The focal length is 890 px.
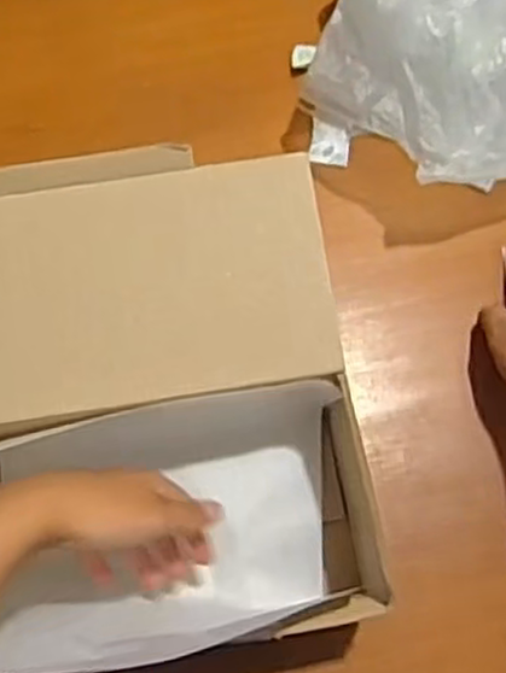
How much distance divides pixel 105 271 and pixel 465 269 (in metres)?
0.264

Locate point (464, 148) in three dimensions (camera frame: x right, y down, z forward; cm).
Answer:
(13.6, -12.1, 58.5)

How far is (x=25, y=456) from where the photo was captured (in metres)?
0.605

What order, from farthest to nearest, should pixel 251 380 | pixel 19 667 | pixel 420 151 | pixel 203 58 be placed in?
pixel 203 58 → pixel 420 151 → pixel 251 380 → pixel 19 667

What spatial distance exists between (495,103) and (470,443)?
0.735 feet

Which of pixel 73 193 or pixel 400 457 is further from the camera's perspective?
pixel 400 457

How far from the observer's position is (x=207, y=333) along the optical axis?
54.1 centimetres

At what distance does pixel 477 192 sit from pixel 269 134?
0.160m

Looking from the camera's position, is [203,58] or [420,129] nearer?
[420,129]

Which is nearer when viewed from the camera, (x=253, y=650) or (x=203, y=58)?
(x=253, y=650)

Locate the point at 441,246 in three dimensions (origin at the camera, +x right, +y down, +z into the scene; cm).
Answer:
(13.6, -6.5, 65.2)

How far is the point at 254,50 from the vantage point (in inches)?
26.92

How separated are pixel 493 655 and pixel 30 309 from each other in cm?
36.4

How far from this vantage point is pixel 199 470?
1.908 ft

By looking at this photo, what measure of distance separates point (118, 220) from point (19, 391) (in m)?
0.120

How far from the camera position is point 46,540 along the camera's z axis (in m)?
0.428

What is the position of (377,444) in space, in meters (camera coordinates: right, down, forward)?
(0.085, 0.074, 0.610)

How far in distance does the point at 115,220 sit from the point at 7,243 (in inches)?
2.60

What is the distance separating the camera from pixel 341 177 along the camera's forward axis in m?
0.665

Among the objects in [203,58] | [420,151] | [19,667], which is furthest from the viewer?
[203,58]

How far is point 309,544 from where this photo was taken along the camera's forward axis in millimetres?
576

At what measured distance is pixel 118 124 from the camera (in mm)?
663

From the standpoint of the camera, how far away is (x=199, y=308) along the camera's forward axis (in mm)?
543
